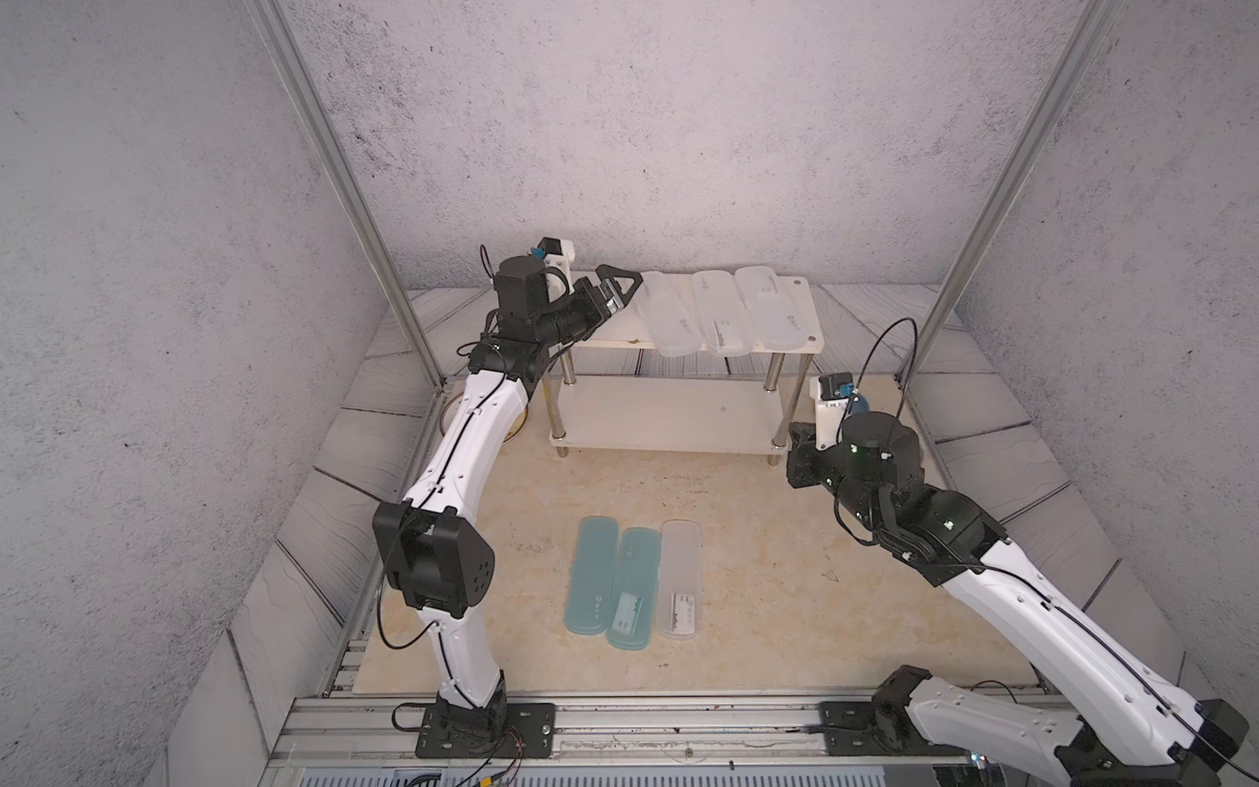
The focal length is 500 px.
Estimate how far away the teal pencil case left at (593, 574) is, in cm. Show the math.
Edge pixels: (585, 635), (601, 514)
Physical size ≈ 22.6 cm
Size in pixels = sqrt((601 - 585)^2 + (635 - 514)^2) = 122 px
Distance from the camera = focal length * physical size / size in pixels = 500 * 22.6 / 122 = 92.6 cm
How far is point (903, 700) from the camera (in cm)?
63.7
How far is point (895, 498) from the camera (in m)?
0.486
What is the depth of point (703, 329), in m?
0.800
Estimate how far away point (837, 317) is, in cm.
114.7
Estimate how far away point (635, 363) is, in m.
1.241
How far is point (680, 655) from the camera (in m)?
0.823
